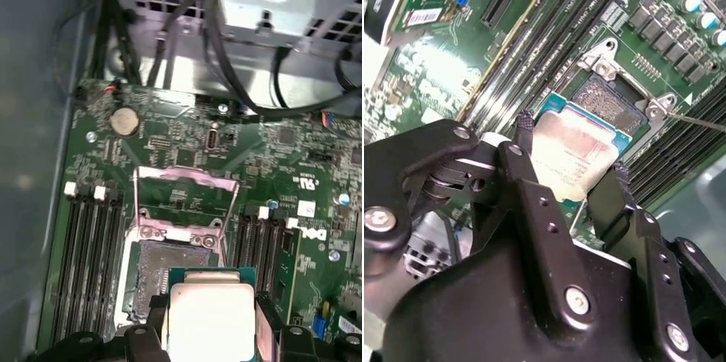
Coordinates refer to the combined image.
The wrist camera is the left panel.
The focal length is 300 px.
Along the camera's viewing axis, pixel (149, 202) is 225 mm out.
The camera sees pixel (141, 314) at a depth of 216 mm.
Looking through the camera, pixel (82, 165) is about 226 mm away.
